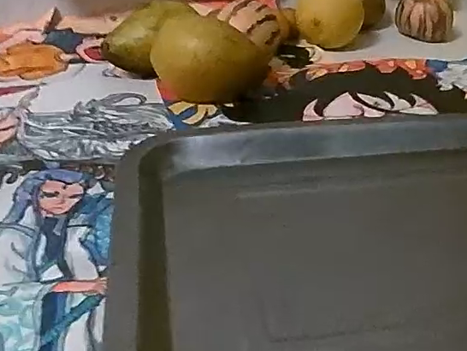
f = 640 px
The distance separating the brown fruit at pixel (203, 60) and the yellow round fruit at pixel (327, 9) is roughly 15.0 centimeters.
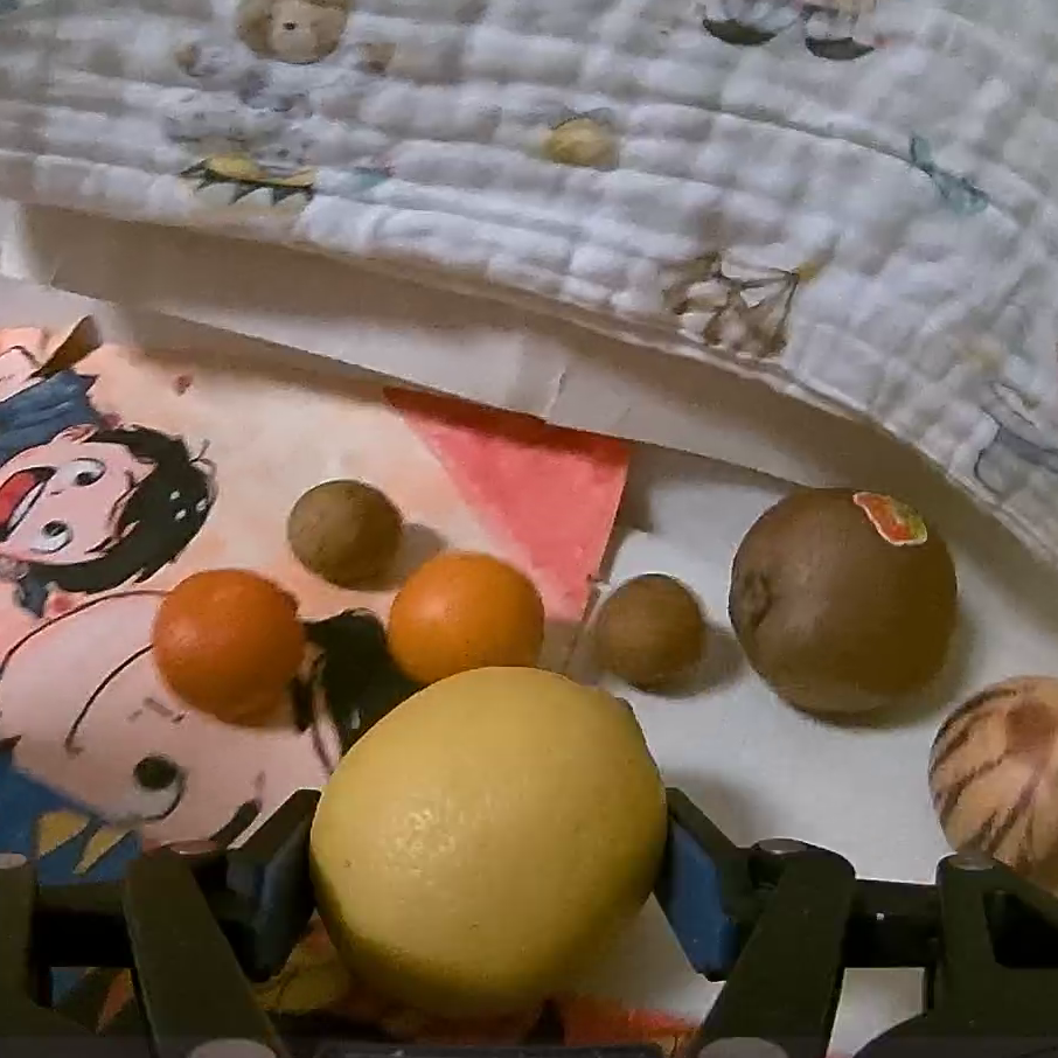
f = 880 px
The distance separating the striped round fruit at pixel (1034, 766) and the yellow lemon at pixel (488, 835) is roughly 12.5 centimeters.
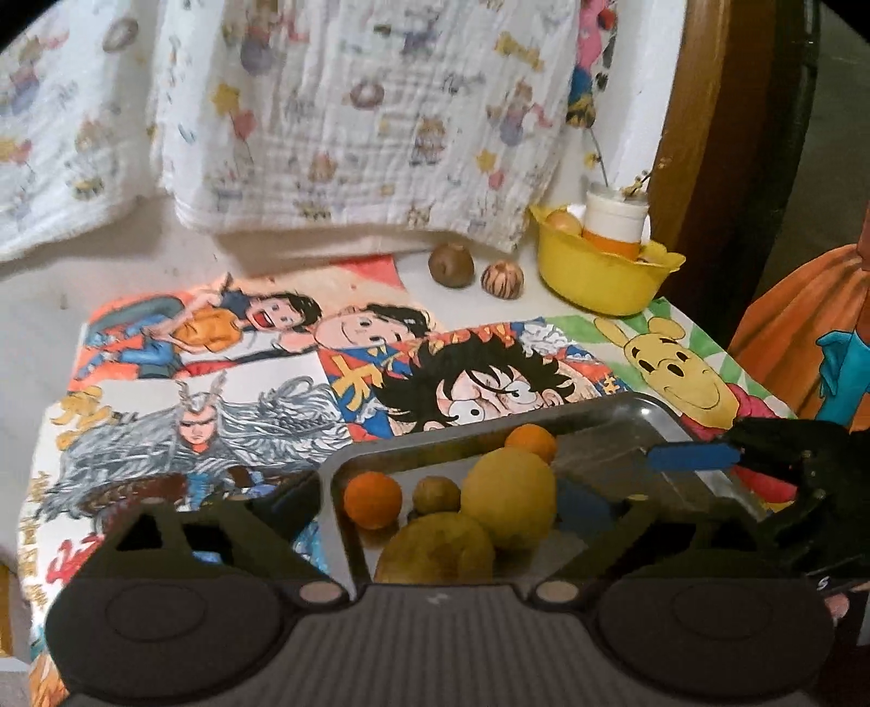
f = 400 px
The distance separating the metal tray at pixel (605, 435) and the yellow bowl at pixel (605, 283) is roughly 22.1 centimeters.
